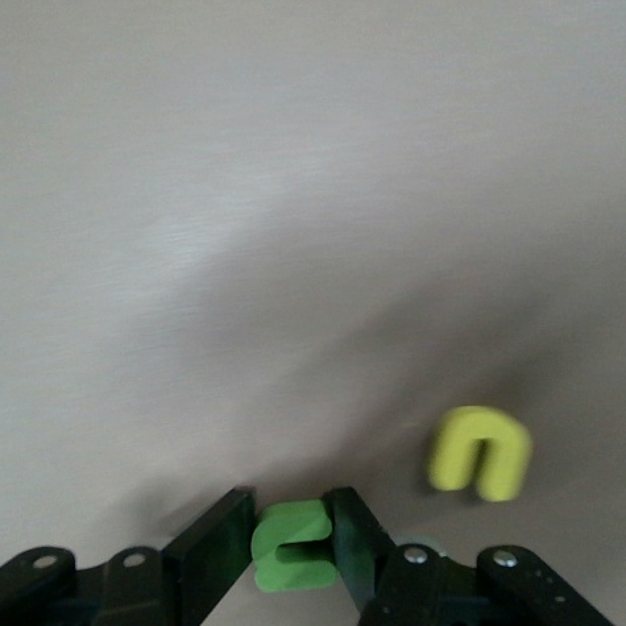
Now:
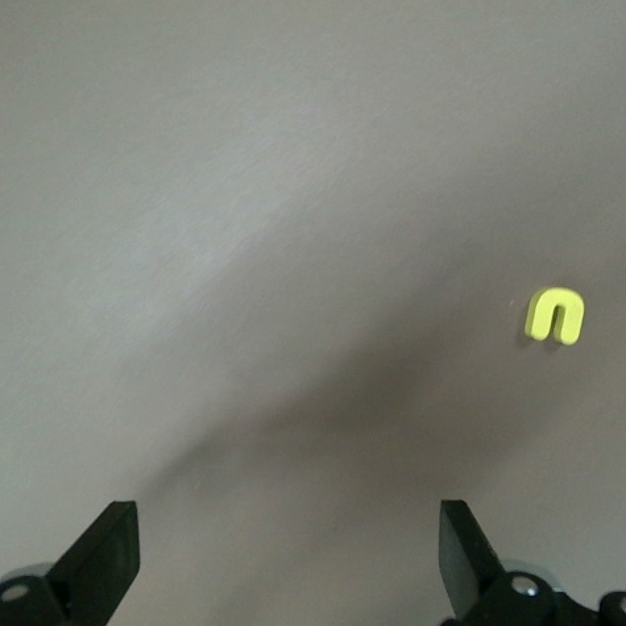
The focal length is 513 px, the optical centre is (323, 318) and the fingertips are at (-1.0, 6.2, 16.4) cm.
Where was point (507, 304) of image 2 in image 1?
[402, 427]
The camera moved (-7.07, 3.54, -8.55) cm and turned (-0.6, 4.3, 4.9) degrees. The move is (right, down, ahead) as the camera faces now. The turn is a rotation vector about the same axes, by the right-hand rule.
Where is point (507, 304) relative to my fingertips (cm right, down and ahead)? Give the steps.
In image 1: (402, 427)
Lens distortion: small
Without the rotation = (402, 427) rotated by (0.6, -4.3, -4.9) degrees = (372, 415)
Parallax in x = 372 − 507 = -135 px
Pixels from centre = 372 − 323 = 49 px
Depth = (focal length × move right − pixels from centre × move ahead) ÷ parallax = (513 × (-7.07) − 49 × (-8.55)) ÷ (-135) = (-3626.91 − (-418.95)) ÷ (-135) = -3207.96 ÷ (-135) = 23.8 cm
Right of the camera = (x − centre x) × depth ÷ focal length = (507 − 323) × 23.8 ÷ 513 = 8.5 cm
Down from the camera = (y − centre y) × depth ÷ focal length = (304 − 318) × 23.8 ÷ 513 = -0.6 cm
From the fingertips = (right, down, depth) − fingertips = (8.5, -0.6, 23.8) − (-1.0, 6.2, 16.4) = (9.5, -6.8, 7.4) cm
Is that point where the fingertips would close? no
